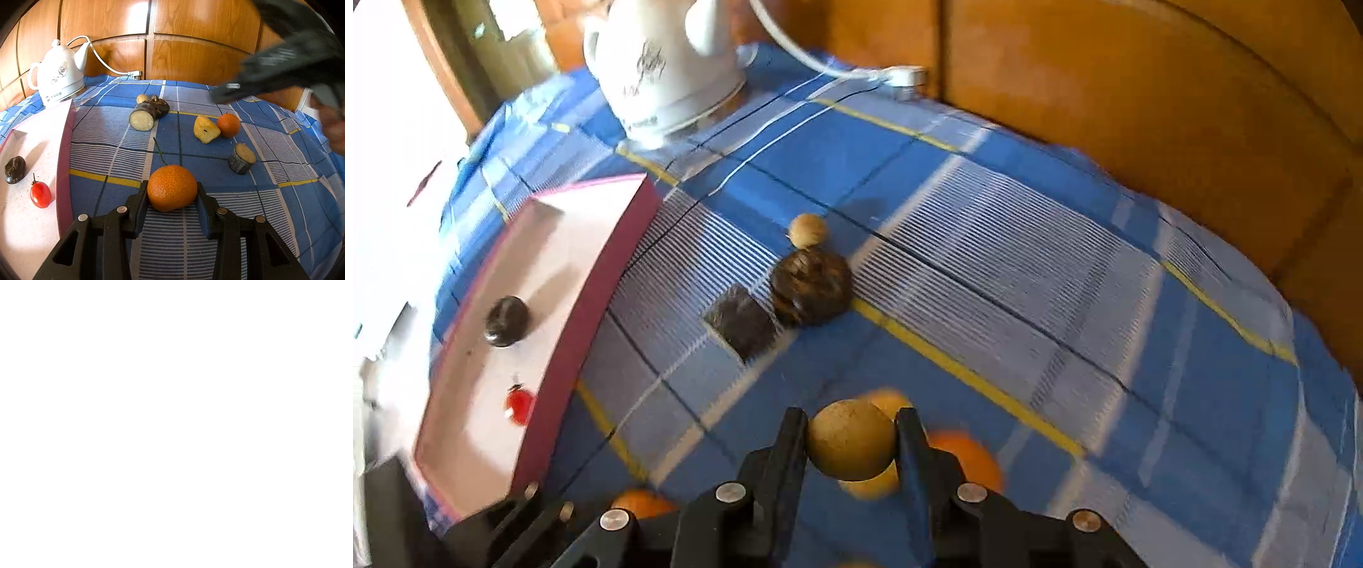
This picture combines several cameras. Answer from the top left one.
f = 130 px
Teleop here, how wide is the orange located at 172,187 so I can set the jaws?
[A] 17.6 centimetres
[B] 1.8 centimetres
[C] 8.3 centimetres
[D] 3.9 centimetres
D
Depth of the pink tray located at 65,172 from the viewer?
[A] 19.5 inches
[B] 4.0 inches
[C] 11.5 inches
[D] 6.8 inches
B
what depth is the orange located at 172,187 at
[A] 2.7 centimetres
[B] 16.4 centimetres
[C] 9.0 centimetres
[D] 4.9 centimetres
C
